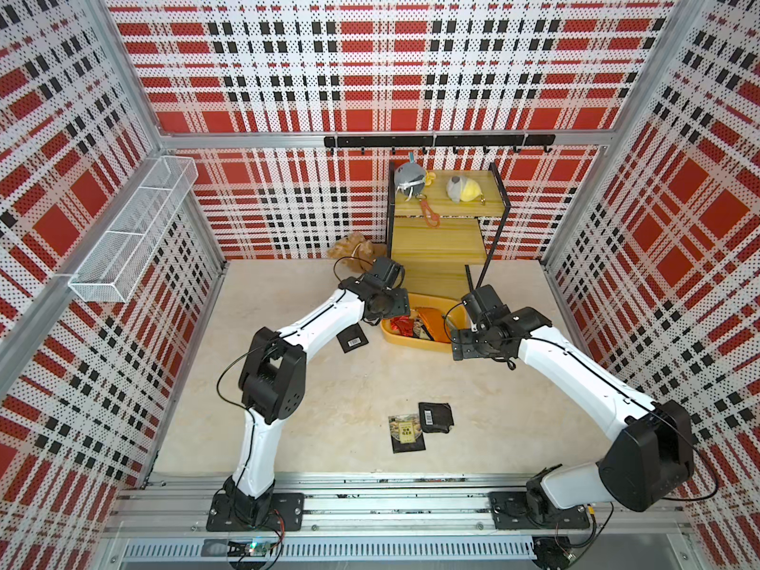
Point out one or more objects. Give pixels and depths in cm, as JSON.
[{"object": "red orange small tool", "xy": [432, 219], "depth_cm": 86.2}, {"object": "yellow white plush toy", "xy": [460, 189], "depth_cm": 86.6}, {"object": "black folded tea bag", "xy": [435, 417], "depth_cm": 88.5}, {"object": "grey plush toy", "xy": [409, 176], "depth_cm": 87.0}]
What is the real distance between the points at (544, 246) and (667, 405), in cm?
89.0
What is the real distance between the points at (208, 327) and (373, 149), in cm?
72.5
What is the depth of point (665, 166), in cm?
79.0
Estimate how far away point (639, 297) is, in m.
0.87
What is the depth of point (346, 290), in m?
0.68
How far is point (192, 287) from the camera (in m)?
1.12
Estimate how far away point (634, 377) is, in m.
0.89
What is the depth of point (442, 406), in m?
0.91
